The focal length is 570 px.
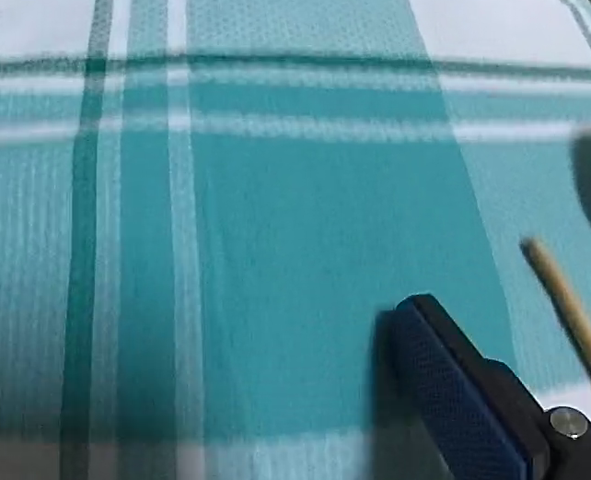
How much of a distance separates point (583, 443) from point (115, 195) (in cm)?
10.4

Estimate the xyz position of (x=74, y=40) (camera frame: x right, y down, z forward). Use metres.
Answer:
(-0.058, -0.053, 0.136)

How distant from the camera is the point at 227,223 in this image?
0.123m

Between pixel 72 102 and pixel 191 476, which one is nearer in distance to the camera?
pixel 191 476

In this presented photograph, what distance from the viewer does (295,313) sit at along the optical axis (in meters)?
0.118

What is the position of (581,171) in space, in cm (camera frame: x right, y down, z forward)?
(8.7, -1.6, 15.5)

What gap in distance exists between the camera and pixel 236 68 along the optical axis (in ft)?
0.468

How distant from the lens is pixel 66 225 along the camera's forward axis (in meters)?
0.114

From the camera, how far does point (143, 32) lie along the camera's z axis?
142 millimetres

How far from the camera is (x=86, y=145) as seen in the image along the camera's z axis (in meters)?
0.123

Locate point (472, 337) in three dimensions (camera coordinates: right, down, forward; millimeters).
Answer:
(41, 23, 125)

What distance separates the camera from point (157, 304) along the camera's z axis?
11.2 cm

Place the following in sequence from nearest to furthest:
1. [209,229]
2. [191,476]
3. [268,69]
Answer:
[191,476] → [209,229] → [268,69]

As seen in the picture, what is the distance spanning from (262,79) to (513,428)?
10.4 centimetres

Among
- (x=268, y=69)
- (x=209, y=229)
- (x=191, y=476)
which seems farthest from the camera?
(x=268, y=69)

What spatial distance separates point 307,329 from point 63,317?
49 millimetres

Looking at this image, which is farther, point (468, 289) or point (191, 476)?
point (468, 289)

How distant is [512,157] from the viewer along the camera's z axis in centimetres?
15.1

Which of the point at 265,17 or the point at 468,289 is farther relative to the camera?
the point at 265,17

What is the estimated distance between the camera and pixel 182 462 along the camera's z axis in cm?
10.0

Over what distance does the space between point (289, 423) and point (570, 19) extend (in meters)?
0.177

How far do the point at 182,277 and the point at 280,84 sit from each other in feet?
0.194

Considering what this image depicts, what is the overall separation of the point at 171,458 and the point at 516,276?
0.089m
